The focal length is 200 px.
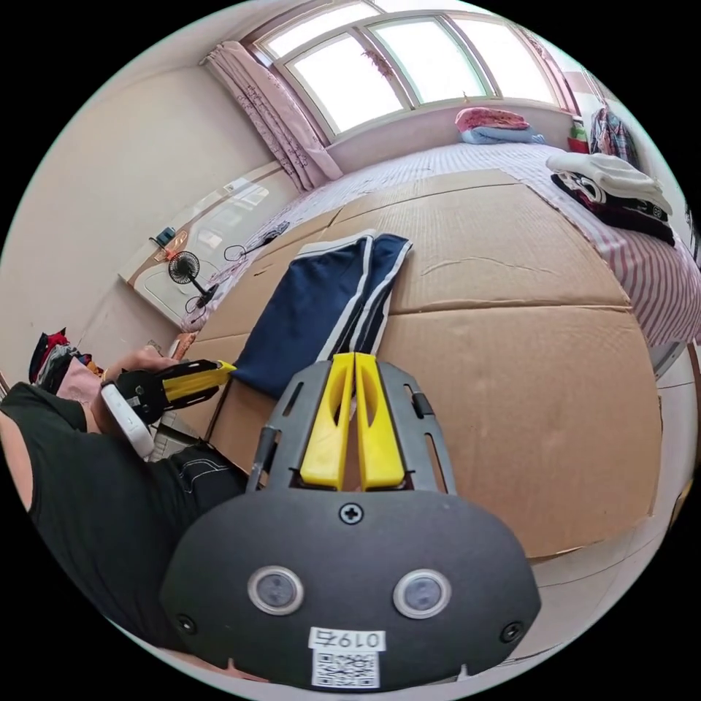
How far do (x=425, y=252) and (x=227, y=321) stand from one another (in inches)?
32.66

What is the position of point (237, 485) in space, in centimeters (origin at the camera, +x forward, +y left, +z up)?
(31.9, 22.4, -25.9)

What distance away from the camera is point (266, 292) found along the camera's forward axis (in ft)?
2.492

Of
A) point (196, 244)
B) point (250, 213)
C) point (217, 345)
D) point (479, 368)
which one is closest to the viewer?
point (479, 368)

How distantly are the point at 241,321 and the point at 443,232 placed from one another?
746mm

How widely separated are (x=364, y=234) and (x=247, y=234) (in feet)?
7.403

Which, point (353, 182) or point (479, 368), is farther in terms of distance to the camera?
point (353, 182)

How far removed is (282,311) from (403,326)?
321 millimetres

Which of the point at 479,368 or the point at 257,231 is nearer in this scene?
the point at 479,368

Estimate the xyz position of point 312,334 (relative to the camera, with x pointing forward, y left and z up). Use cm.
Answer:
(40.8, 7.9, 4.3)

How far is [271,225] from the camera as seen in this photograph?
1888 millimetres

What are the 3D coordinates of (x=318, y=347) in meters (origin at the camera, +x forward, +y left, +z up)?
(0.380, 0.062, 0.014)

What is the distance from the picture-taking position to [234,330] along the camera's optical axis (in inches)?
27.99

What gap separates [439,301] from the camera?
336 mm

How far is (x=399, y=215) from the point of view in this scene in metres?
0.626

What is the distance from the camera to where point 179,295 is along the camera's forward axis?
55.60 inches

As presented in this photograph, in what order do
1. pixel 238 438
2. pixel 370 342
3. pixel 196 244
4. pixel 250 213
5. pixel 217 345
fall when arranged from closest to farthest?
pixel 370 342 → pixel 238 438 → pixel 217 345 → pixel 196 244 → pixel 250 213

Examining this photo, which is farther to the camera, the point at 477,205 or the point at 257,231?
the point at 257,231

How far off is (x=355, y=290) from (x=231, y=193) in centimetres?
275.0

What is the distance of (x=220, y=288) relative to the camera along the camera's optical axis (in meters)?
1.284

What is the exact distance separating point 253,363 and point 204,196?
8.345 ft

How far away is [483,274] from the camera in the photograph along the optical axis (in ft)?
1.053

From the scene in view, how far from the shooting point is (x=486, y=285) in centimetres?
30.7
